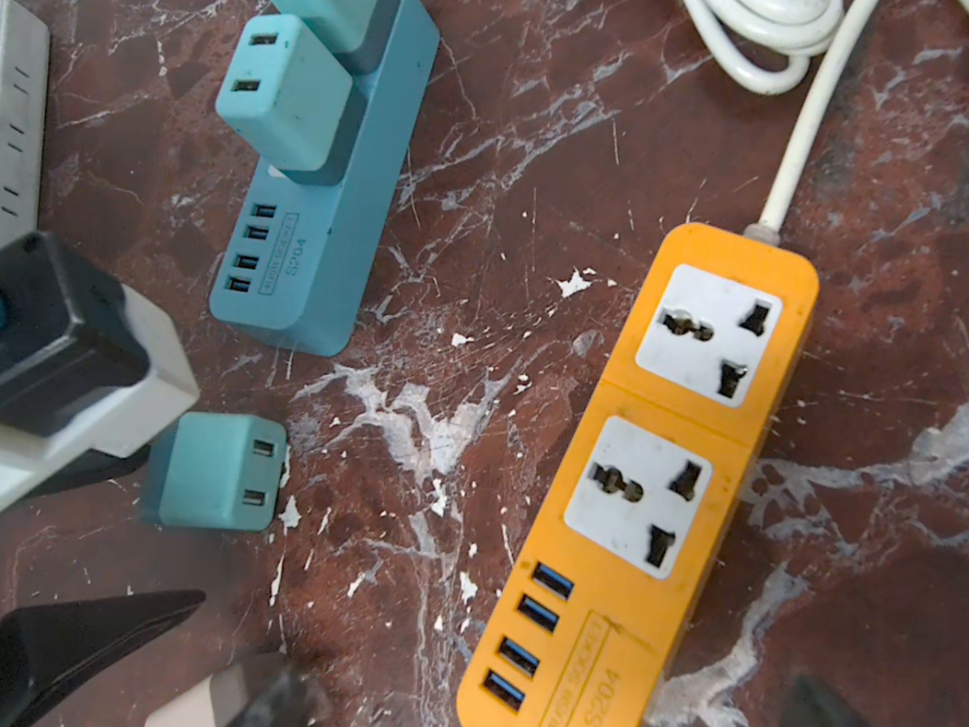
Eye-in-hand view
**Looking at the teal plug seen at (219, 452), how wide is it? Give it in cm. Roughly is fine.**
Roughly 5cm.

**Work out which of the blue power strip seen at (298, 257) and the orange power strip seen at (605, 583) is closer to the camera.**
I'd say the orange power strip.

